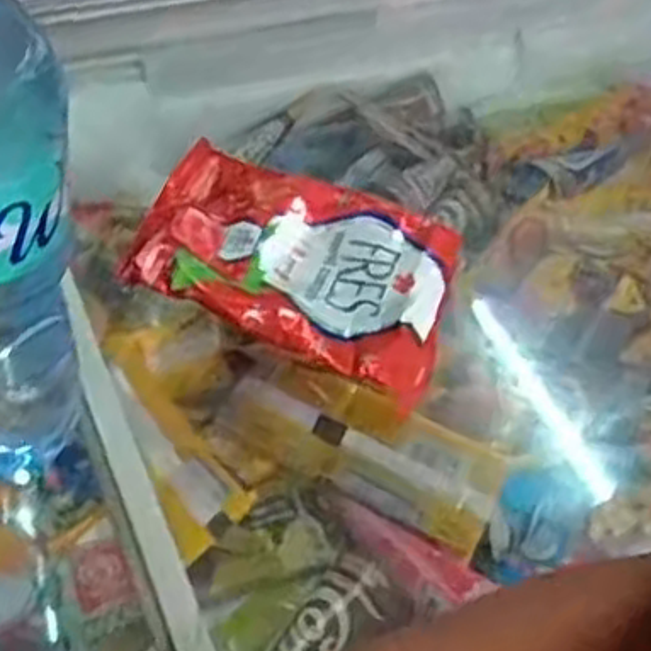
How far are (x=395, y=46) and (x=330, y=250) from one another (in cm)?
41.0

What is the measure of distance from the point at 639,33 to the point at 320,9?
0.343 meters

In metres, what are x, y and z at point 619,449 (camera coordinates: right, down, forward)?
(0.203, 0.085, 0.748)

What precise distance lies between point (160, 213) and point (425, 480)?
0.772 feet

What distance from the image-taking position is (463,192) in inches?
34.67

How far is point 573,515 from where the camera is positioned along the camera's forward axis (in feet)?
2.376

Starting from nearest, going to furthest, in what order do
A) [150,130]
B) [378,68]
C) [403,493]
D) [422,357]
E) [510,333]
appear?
[422,357]
[403,493]
[510,333]
[150,130]
[378,68]

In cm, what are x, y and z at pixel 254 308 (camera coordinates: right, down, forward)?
(-4.0, -1.0, 59.5)

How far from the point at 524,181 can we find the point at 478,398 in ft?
0.746

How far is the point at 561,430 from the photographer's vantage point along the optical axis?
0.749 meters

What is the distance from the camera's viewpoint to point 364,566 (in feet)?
1.973

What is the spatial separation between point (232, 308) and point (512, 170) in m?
0.378

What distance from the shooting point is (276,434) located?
0.685 m

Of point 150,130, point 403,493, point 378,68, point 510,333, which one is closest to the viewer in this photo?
point 403,493

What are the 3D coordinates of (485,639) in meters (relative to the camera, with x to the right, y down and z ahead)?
(0.049, 0.097, 0.337)

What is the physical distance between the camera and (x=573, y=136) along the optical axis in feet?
3.113

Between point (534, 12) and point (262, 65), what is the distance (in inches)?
10.75

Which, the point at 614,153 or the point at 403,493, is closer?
the point at 403,493

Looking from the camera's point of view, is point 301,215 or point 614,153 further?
point 614,153

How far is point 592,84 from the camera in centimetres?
112.0

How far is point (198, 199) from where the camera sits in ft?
2.176

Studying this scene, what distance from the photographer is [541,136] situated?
959 mm

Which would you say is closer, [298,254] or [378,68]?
[298,254]
